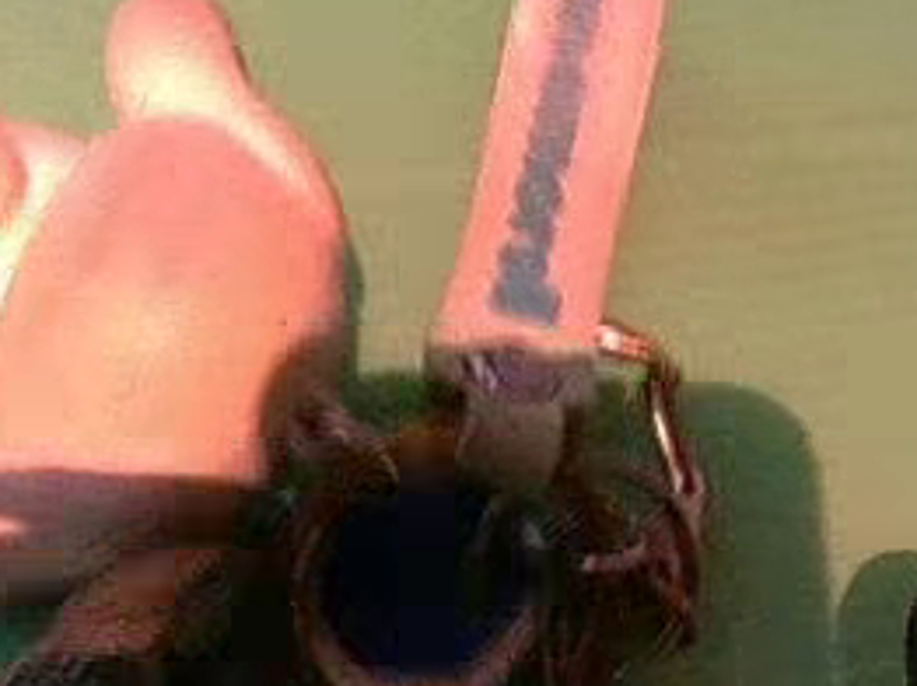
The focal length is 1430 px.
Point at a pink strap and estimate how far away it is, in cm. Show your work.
Pixel: (558, 110)
Opposite edges: (480, 170), (624, 198)
Span in pixels = √((624 − 480)² + (198 − 170)²) = 147 px
Physical span ≈ 1.2 cm
Depth = focal length × physical span / span in pixels = 1430 × 1.2 / 147 = 11.7 cm
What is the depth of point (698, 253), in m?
0.131
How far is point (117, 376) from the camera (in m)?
0.096
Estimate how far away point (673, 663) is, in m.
0.118
